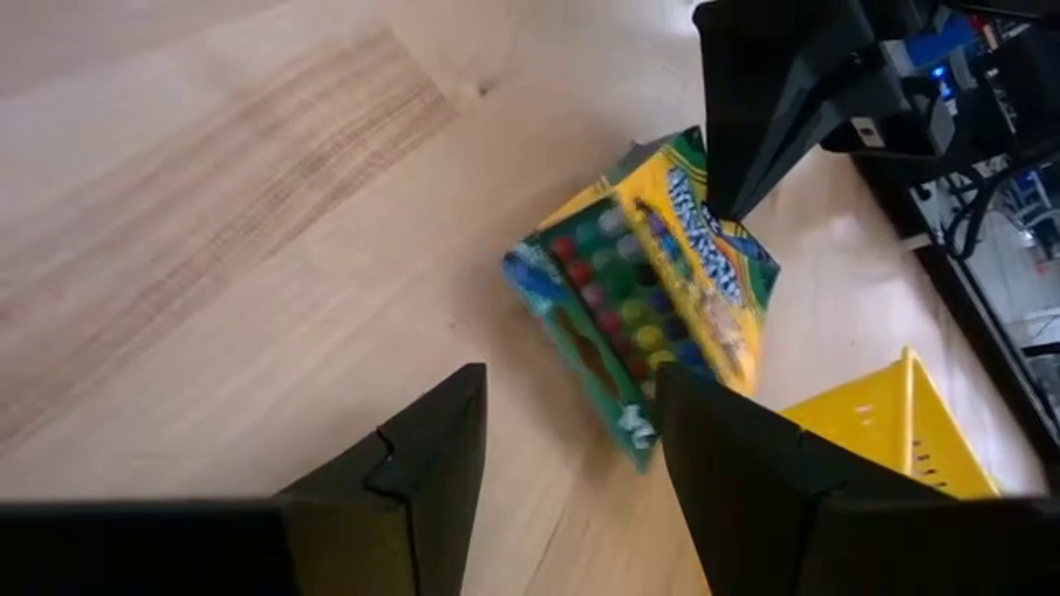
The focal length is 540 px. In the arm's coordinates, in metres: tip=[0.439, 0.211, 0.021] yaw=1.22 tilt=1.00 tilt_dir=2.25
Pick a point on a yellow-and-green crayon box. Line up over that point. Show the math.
Yellow-and-green crayon box: pixel (641, 278)
Spot straight below the gripper: (487, 415)
Offset right in the image ≈ 0.030 m
Offset up in the image ≈ 0.035 m
Image right, in the arm's axes = (cos(yaw), sin(yaw)) = (cos(1.22), sin(1.22)) = (0.344, 0.939)
Image up, in the arm's axes = (-sin(yaw), cos(yaw)) = (-0.939, 0.344)
Move = offset right × image right + offset up × image up = 0.030 × (0.344, 0.939) + 0.035 × (-0.939, 0.344) = (-0.023, 0.040) m
New position = tip + move = (0.439, 0.211) + (-0.023, 0.040) = (0.416, 0.251) m
Length of the move = √((-0.023)² + 0.040²) = 0.046 m
Lined up to begin with (within 0.02 m)? 0.046 ≥ 0.02, so no
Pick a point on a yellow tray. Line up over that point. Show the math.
Yellow tray: pixel (885, 416)
Spot straight below the gripper: (487, 415)
Offset right in the image ≈ 0.114 m
Offset up in the image ≈ 0.006 m
Image right, in the arm's axes = (cos(yaw), sin(yaw)) = (cos(1.22), sin(1.22)) = (0.344, 0.939)
Image up, in the arm's axes = (-sin(yaw), cos(yaw)) = (-0.939, 0.344)
Move = offset right × image right + offset up × image up = 0.114 × (0.344, 0.939) + 0.006 × (-0.939, 0.344) = (0.034, 0.109) m
New position = tip + move = (0.439, 0.211) + (0.034, 0.109) = (0.473, 0.320) m
Length of the move = √(0.034² + 0.109²) = 0.114 m
Lined up to begin with (within 0.02 m)? 0.114 ≥ 0.02, so no
